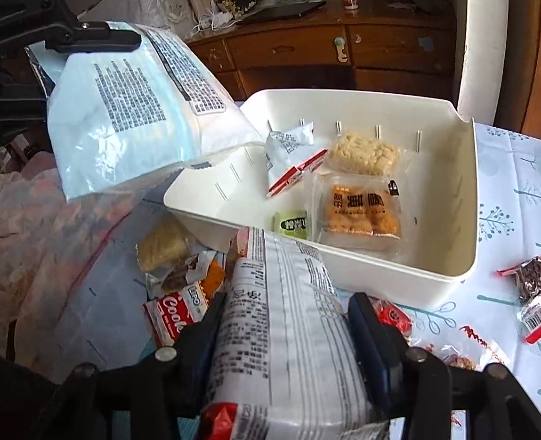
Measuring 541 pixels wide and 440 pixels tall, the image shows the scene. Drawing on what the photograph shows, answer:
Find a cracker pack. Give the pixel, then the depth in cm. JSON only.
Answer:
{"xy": [161, 247], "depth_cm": 35.5}

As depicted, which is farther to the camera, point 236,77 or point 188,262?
point 236,77

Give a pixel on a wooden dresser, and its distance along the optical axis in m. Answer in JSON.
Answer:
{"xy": [336, 44], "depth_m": 0.804}

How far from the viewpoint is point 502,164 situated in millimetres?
309

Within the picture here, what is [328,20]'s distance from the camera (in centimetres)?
75.0

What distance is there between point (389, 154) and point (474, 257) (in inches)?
8.22

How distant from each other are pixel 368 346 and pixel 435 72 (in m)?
0.923

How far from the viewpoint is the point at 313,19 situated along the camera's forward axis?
0.786 meters

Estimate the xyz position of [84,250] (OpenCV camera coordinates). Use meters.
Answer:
(-0.486, 0.078, 0.632)

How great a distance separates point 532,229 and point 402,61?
0.717m

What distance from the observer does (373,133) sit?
0.385 m

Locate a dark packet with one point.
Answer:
[538,289]

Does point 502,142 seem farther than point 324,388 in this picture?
Yes

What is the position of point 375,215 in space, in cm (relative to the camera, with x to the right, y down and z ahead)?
(10.7, -0.4, 27.9)

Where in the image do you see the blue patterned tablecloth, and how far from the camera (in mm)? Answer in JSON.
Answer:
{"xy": [520, 191], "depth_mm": 275}

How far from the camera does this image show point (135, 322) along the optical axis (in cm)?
33.0

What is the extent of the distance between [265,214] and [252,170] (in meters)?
0.090

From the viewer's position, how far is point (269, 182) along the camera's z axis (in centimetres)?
36.6

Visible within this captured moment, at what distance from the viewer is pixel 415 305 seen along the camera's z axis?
242mm

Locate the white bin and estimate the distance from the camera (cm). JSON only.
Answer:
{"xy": [468, 200], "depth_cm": 21.9}

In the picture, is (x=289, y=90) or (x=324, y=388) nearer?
(x=324, y=388)

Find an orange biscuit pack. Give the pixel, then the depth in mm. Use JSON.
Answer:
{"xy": [358, 209], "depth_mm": 288}

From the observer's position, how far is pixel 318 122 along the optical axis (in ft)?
1.368
